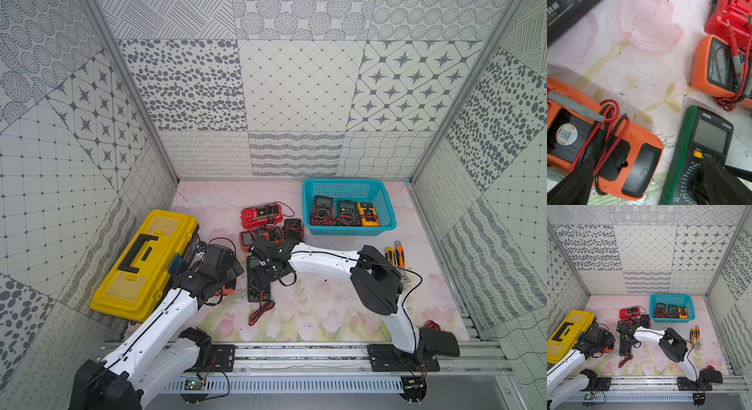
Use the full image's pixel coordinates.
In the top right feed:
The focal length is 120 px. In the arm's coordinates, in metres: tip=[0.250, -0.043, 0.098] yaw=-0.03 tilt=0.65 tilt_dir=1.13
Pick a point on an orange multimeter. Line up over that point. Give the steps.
Orange multimeter: at (572, 135)
Spot straight below the gripper: (640, 151)
Gap right in the image ≈ -0.070 m
Gap up in the image ≈ 0.019 m
Image right, in the arm's axes = (cos(yaw), sin(yaw)) = (cos(-0.03), sin(-0.03)) = (1.000, -0.030)
Image up, in the arm's axes = (-sin(yaw), cos(yaw)) = (0.030, 1.000)
Move = gap right × image right + gap up × image up = -0.070 × (1.000, -0.030) + 0.019 × (0.030, 1.000) = (-0.069, 0.021) m
Goal = tip + move = (0.250, -0.043) + (-0.069, 0.021) = (0.181, -0.022) m
Length of the move = √((-0.069)² + 0.021²) = 0.072 m
Lined up already (within 0.02 m)? 0.072 ≥ 0.02, so no
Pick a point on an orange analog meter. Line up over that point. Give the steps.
Orange analog meter: at (716, 67)
Spot straight below the gripper: (640, 151)
Gap right in the image ≈ 0.115 m
Gap up in the image ≈ 0.102 m
Image right, in the arm's axes = (cos(yaw), sin(yaw)) = (cos(-0.03), sin(-0.03)) = (1.000, -0.030)
Image up, in the arm's axes = (-sin(yaw), cos(yaw)) = (0.030, 1.000)
Move = gap right × image right + gap up × image up = 0.115 × (1.000, -0.030) + 0.102 × (0.030, 1.000) = (0.118, 0.099) m
Goal = tip + move = (0.250, -0.043) + (0.118, 0.099) = (0.368, 0.056) m
Length of the move = √(0.118² + 0.099²) = 0.154 m
Lined up already (within 0.02 m)? 0.154 ≥ 0.02, so no
